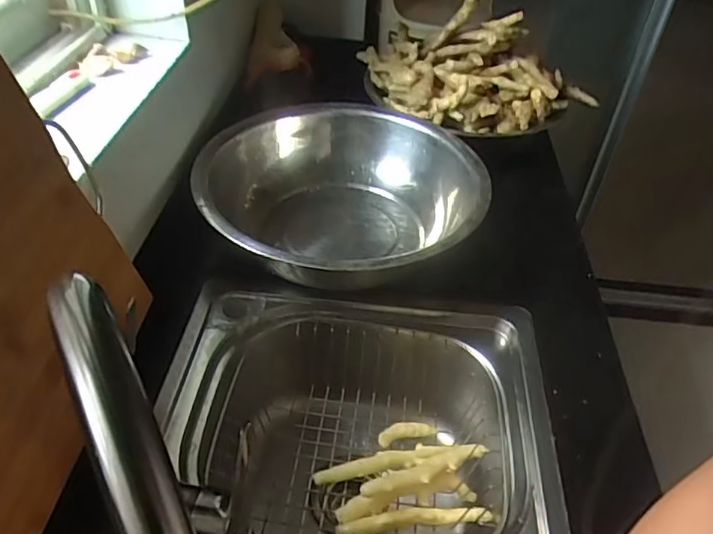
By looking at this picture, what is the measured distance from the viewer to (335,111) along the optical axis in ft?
2.974

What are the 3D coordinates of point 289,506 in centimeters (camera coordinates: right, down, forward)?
(-7.4, 26.6, 65.5)

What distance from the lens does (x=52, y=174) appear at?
48.4 centimetres

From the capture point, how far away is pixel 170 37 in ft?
2.619

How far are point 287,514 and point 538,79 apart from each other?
0.721 metres

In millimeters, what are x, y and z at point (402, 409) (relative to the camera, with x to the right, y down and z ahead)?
(61, 188, 778)

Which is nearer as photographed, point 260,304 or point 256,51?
point 260,304

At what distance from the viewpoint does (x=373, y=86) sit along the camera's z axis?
3.301ft

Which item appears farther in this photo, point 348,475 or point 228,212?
point 228,212

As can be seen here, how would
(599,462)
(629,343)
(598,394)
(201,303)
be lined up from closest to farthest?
(599,462), (598,394), (201,303), (629,343)

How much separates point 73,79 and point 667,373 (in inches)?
74.24

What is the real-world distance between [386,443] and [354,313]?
0.161 meters

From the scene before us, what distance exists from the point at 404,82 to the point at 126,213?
489 mm

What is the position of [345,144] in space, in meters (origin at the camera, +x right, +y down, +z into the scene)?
(-0.017, -0.188, 0.906)

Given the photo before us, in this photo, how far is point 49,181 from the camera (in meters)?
0.485

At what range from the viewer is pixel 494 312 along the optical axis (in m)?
0.722

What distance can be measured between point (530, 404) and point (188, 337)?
1.298 feet

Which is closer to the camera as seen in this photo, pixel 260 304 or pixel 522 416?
pixel 522 416

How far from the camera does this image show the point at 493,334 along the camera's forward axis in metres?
0.718

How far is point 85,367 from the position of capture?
21.4cm

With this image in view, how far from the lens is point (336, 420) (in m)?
0.742

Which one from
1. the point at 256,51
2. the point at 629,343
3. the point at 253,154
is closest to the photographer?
the point at 253,154

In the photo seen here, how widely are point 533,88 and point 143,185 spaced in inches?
24.54
